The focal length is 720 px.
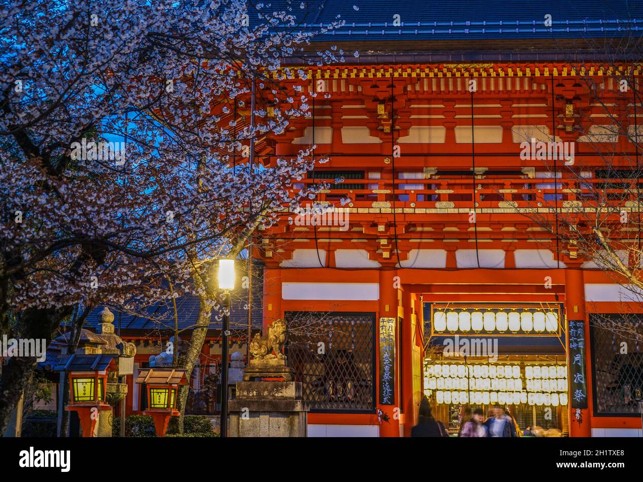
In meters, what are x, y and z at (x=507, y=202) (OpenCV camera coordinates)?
(4.15, -0.86, 16.05)

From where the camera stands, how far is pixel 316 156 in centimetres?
1730

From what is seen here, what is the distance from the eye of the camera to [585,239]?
15209mm

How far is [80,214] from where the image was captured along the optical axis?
31.6 feet

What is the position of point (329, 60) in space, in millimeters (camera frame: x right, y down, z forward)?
(178, -3980, 15844)

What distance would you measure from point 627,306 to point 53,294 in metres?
12.5

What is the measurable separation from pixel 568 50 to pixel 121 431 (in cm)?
1235

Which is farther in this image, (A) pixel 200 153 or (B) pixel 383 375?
(B) pixel 383 375

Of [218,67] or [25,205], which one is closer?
[25,205]

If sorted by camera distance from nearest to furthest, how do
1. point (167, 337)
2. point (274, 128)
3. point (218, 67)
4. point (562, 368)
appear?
point (218, 67)
point (274, 128)
point (562, 368)
point (167, 337)

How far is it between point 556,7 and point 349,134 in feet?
20.5

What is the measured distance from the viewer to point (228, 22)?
12.1 meters

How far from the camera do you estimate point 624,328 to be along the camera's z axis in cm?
1518

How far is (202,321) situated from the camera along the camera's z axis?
51.0 feet

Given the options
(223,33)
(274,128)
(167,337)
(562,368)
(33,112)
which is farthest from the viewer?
(167,337)

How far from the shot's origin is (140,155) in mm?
12392

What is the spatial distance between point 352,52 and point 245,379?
7.66m

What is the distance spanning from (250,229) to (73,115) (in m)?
4.66

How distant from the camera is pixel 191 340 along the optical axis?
16.2 meters

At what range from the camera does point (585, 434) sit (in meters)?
15.9

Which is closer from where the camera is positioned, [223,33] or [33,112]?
[33,112]

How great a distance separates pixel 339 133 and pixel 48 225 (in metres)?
9.35

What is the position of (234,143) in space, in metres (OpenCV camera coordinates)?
(-1.74, -1.95, 14.38)
